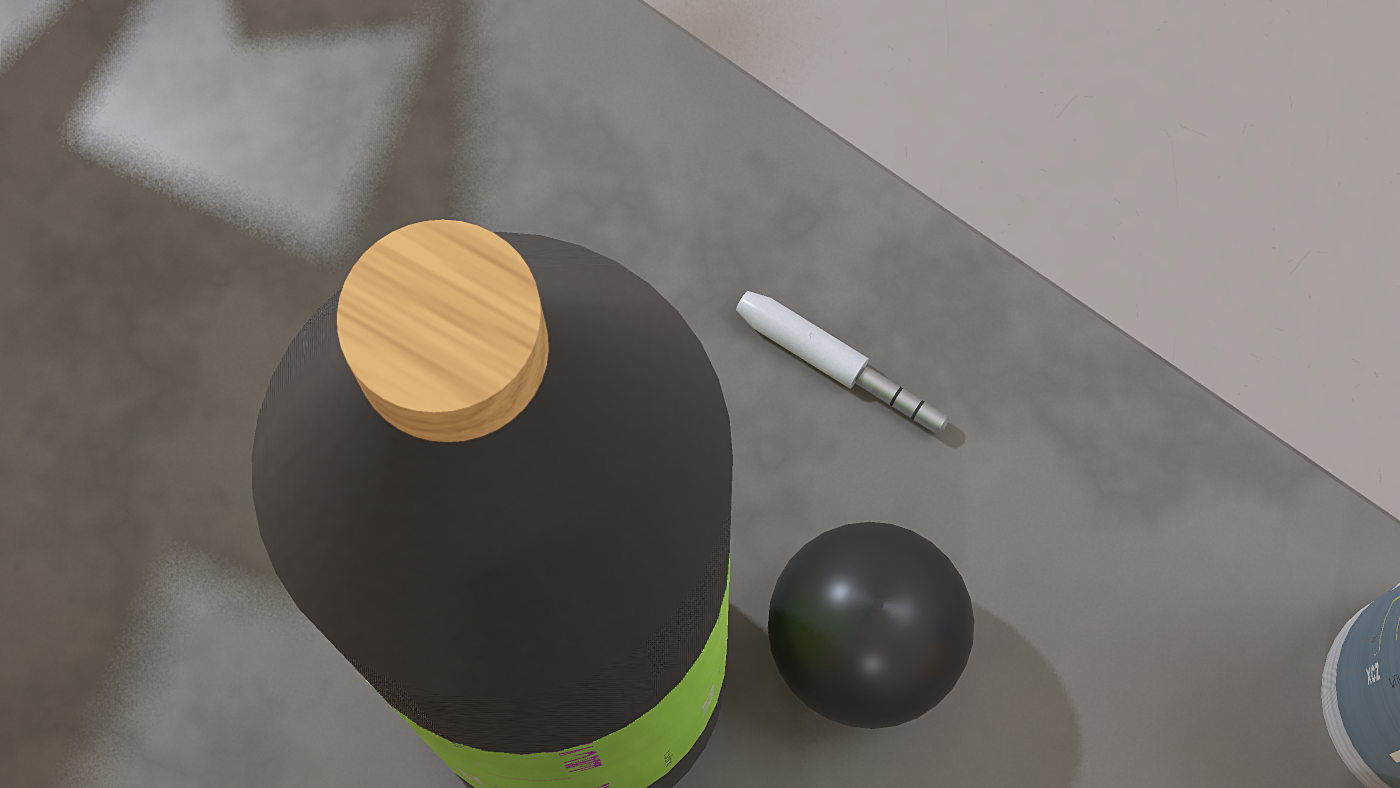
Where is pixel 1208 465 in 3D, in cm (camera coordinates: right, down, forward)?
(15.1, 2.1, 62.5)

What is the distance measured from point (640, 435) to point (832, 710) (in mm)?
230

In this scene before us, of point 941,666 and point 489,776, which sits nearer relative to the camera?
point 489,776

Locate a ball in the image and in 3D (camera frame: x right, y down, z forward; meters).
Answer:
(870, 625), at (0.045, 0.061, 0.554)

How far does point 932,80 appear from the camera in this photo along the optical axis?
143.7 centimetres

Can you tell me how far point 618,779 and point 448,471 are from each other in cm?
20.5

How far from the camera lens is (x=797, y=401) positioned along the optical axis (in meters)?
0.63

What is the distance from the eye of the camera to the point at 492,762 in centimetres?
46.5

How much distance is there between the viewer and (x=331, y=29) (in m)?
0.67

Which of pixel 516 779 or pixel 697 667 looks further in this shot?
pixel 516 779

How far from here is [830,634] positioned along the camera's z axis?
1.827ft

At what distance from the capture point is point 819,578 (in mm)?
563

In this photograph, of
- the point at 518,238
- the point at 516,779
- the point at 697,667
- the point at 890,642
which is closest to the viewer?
the point at 518,238

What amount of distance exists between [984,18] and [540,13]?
2.725 feet

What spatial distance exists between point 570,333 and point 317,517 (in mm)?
56

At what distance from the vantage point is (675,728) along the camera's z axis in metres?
0.50

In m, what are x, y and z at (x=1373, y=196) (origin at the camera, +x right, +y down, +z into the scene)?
(0.450, -0.132, 1.411)

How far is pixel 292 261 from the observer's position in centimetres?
64.5
